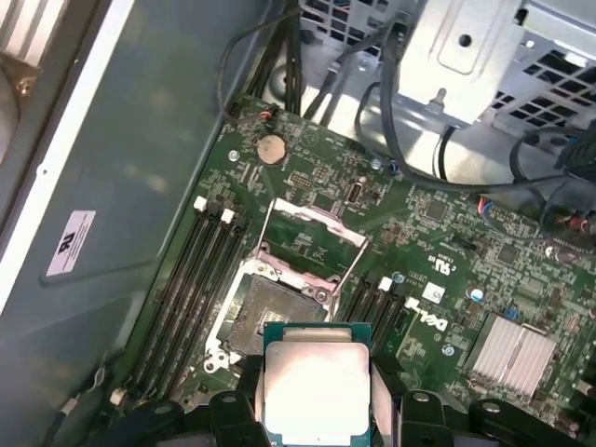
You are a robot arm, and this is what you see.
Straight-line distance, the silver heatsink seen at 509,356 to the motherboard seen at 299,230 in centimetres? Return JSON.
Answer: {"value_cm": 16.7}
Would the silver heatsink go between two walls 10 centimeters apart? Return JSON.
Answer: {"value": true}
